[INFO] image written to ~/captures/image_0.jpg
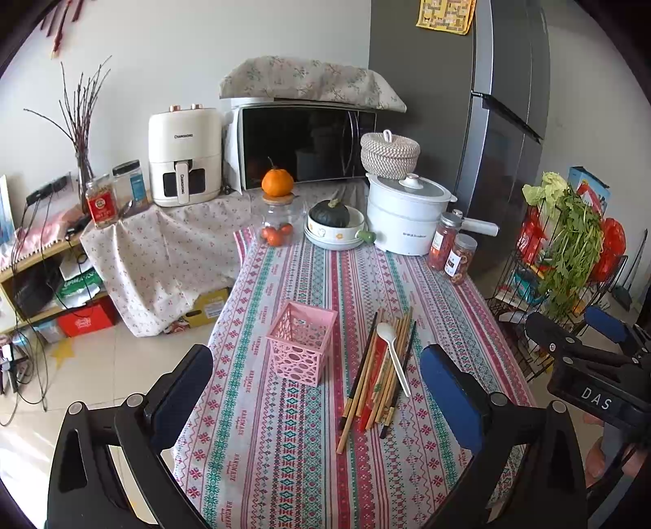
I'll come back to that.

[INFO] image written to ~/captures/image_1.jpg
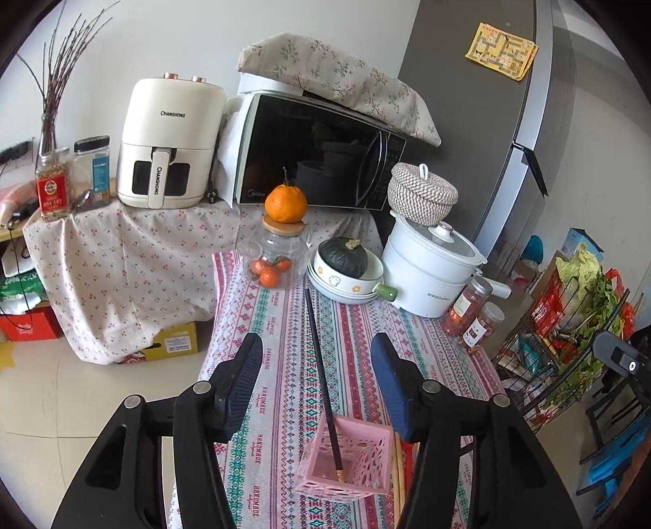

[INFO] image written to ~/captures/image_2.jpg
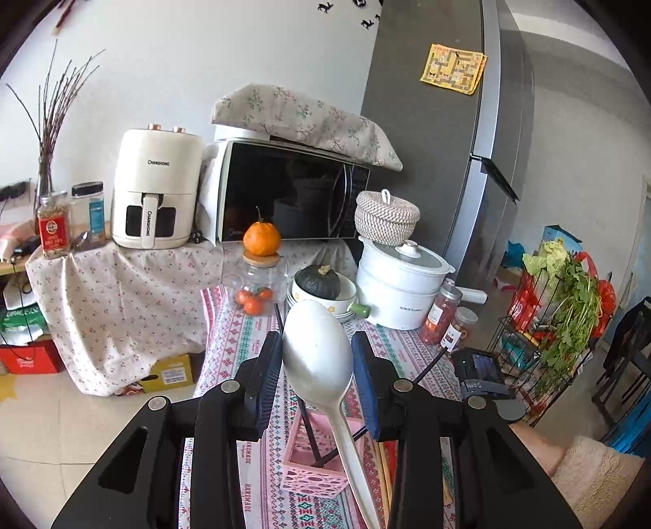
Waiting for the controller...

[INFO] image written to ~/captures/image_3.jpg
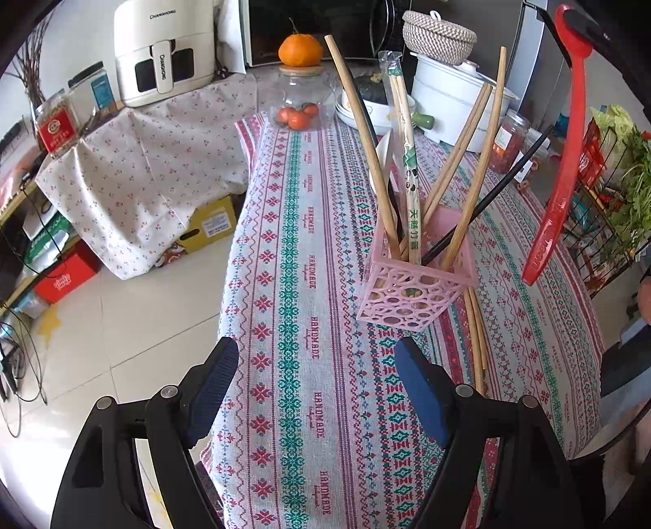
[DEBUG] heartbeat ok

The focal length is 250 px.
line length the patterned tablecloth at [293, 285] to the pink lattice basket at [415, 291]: 12 centimetres
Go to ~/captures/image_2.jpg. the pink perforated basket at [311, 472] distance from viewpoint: 18 centimetres
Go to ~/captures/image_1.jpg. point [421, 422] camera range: 6 centimetres
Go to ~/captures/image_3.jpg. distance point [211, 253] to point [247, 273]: 46 centimetres
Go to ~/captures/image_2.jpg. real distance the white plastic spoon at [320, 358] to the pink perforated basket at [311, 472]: 16 centimetres
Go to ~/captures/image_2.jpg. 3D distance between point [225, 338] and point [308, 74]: 100 centimetres
